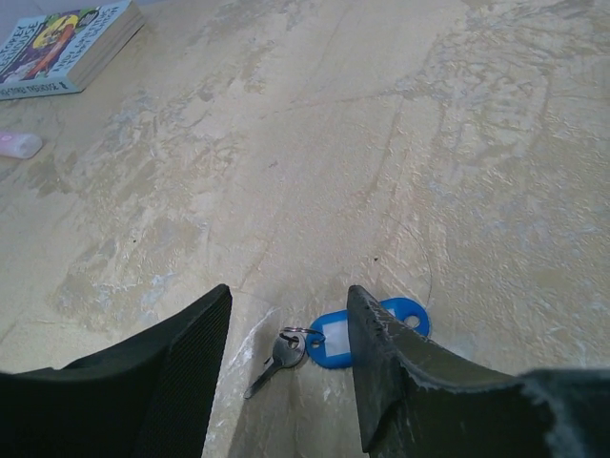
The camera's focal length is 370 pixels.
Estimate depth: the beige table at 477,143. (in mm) approximately 186 millimeters
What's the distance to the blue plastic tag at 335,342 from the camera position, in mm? approximately 144 millimeters
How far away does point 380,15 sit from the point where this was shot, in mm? approximately 285 millimeters
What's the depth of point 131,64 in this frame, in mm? approximately 369 millimeters
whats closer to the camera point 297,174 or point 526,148 point 526,148
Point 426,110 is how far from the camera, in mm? approximately 210 millimeters
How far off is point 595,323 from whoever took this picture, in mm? approximately 127 millimeters
